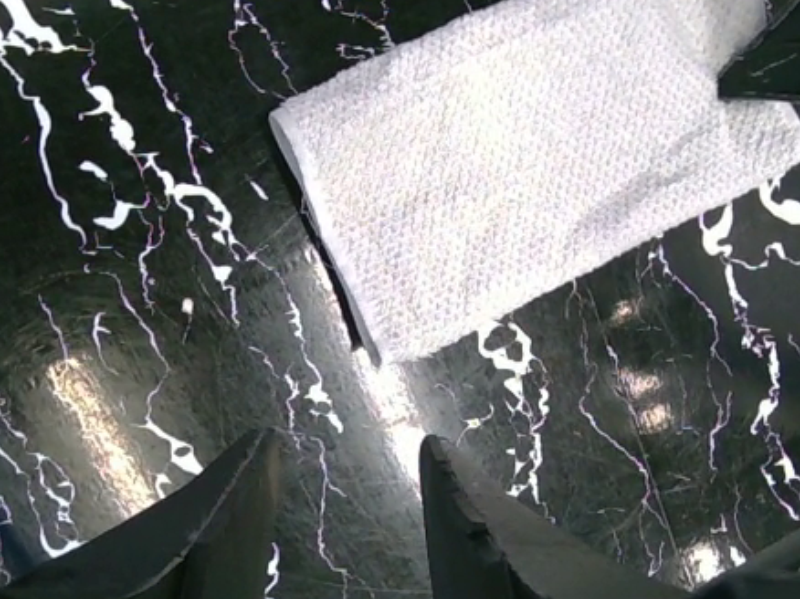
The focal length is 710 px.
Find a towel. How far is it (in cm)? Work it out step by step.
Pixel: (477, 165)
Opposite edges: (497, 5), (612, 258)
Apparent size = √((612 - 497)² + (258 - 5)²) = 278 px
True size ≈ 12.3 cm
Depth = focal length × true size / apparent size = 710 × 12.3 / 278 = 31.4 cm
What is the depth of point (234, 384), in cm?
32.3
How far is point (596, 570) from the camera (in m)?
0.078
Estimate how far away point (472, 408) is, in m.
0.349
